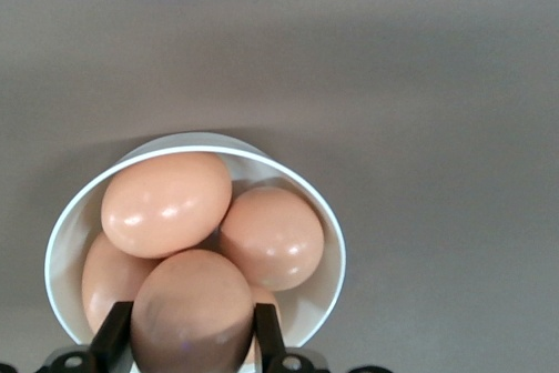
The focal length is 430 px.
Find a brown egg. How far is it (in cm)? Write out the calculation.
Location: (193, 310)
Opposite edges: (131, 325), (251, 325)
Span in the image = 251 − 131 = 120 px
Actual span ≈ 4.0 cm
Distance from the camera = focal length × actual span / span in the image = 430 × 4.0 / 120 = 14.3 cm
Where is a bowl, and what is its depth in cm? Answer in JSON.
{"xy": [306, 304], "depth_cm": 18.5}
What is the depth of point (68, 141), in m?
0.186
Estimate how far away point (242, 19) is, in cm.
17.0
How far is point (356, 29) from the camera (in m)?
0.176
